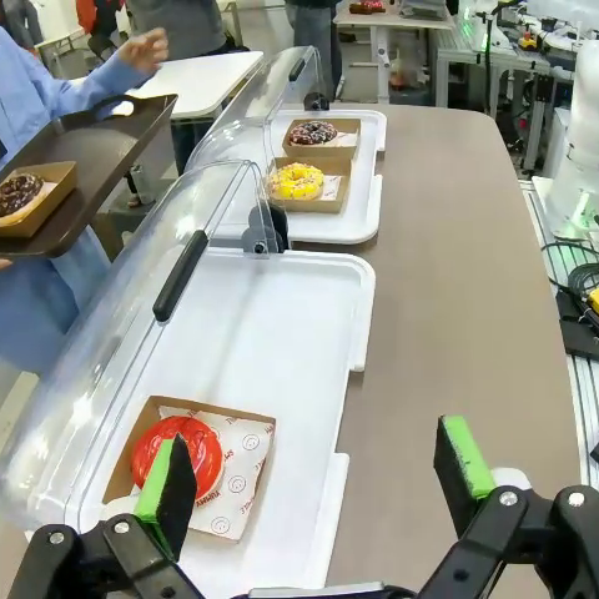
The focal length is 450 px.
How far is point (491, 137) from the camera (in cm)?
83.3
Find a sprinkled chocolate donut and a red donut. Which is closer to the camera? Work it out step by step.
Sprinkled chocolate donut: at (312, 130), depth ≈ 82.9 cm
Red donut: at (206, 452), depth ≈ 41.6 cm
Depths: 41.6 < 82.9
Closer: red donut
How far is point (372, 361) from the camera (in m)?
0.505
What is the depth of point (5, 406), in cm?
157.3
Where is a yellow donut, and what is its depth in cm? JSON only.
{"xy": [296, 181], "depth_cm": 72.1}
